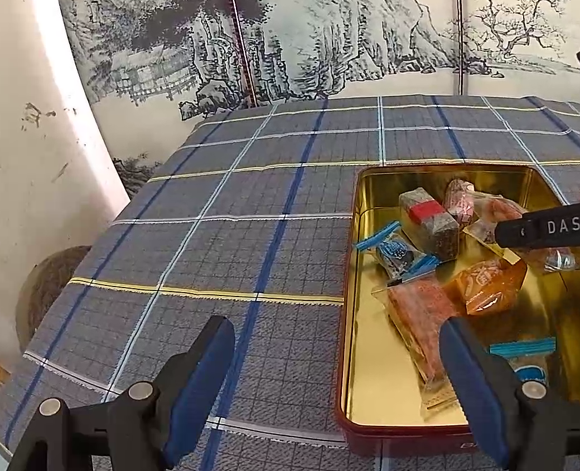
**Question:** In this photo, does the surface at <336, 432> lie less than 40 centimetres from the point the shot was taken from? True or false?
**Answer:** true

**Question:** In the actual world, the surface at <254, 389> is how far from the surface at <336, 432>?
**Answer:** 6.3 centimetres

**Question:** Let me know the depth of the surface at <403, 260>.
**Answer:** 25.4 centimetres

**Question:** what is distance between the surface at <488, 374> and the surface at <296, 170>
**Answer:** 38.6 centimetres

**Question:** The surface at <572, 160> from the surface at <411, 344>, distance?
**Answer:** 37.7 centimetres

